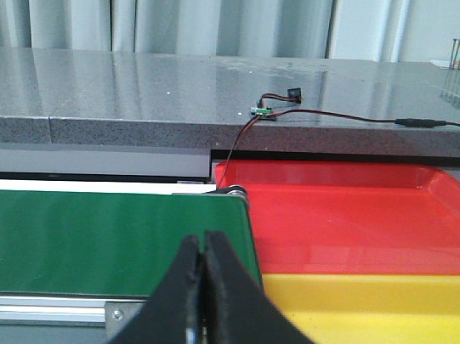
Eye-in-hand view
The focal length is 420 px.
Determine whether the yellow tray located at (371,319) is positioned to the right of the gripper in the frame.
yes
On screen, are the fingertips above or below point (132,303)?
above
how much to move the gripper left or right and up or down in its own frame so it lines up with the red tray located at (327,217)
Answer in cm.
right 15.3 centimeters; down 18.9 centimeters
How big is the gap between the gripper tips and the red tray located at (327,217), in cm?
roughly 43.8 centimeters
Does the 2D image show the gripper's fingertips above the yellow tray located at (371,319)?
yes
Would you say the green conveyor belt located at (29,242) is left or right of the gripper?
left
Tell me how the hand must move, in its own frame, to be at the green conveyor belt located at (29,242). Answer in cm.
left 14.3 centimeters; down 11.8 centimeters; forward 19.6 centimeters
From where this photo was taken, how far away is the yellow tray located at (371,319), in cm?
roughly 36.3 centimeters
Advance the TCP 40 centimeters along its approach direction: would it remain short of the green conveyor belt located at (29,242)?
no
